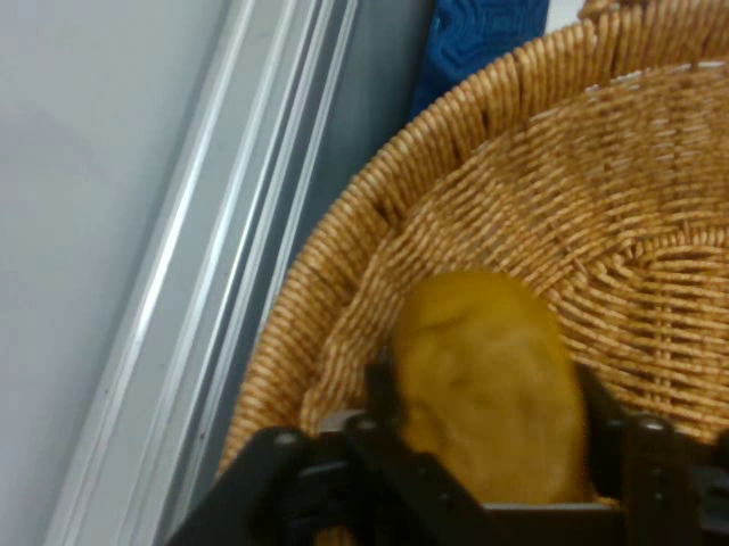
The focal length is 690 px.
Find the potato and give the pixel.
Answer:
(484, 341)

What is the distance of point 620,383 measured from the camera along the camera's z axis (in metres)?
0.23
